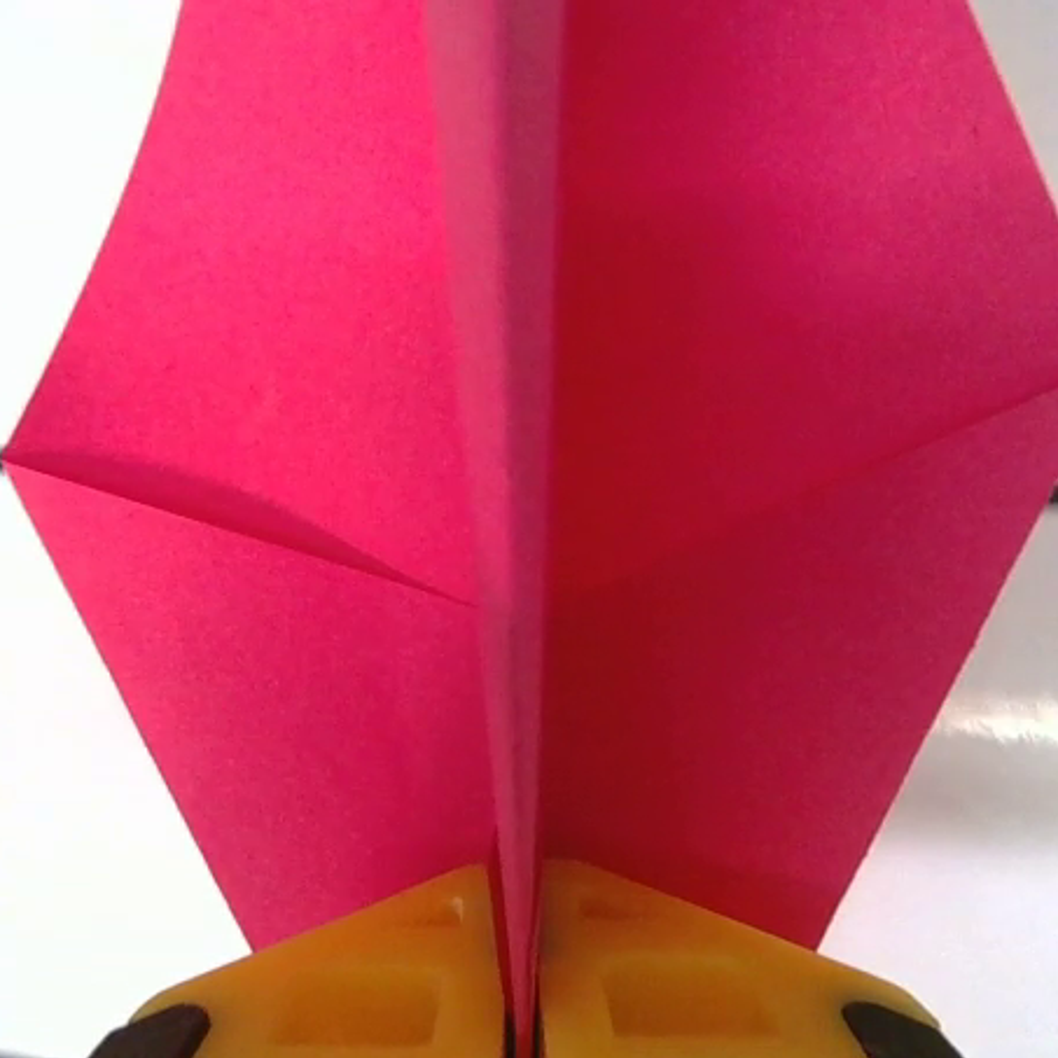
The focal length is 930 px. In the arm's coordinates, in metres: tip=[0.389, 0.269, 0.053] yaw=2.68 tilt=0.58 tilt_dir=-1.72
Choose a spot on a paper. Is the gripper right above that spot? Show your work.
Paper: pixel (437, 573)
Where the gripper would land: (576, 830)
Gap right in the image ≈ -0.005 m
Gap up in the image ≈ 0.033 m
Image right, in the arm's axes = (cos(yaw), sin(yaw)) = (cos(2.68), sin(2.68)) = (-0.895, 0.445)
Image up, in the arm's axes = (-sin(yaw), cos(yaw)) = (-0.445, -0.895)
Move = gap right * image right + gap up * image up = -0.005 * (-0.895, 0.445) + 0.033 * (-0.445, -0.895) = (-0.010, -0.032) m
Goal = tip + move = (0.389, 0.269) + (-0.010, -0.032) = (0.379, 0.237) m
Distance to move = sqrt((-0.010)^2 + (-0.032)^2) = 0.034 m
Lined up (within 0.02 m)? 0.034 >= 0.02, so no
